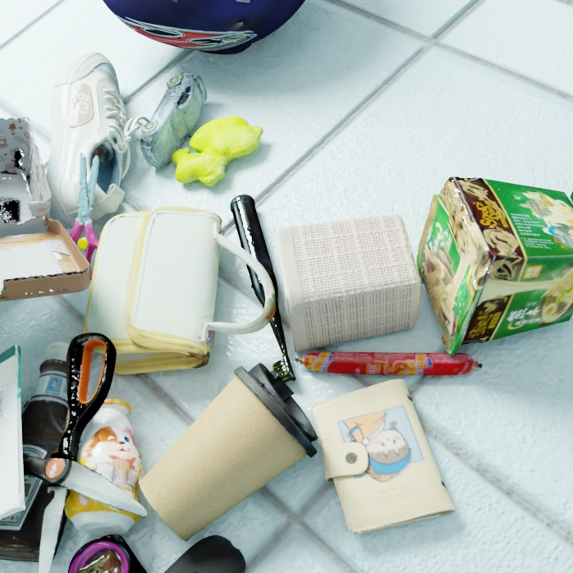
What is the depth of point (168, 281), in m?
0.682
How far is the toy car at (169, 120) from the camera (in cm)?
85.5
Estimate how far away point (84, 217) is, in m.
0.774
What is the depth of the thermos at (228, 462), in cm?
60.7
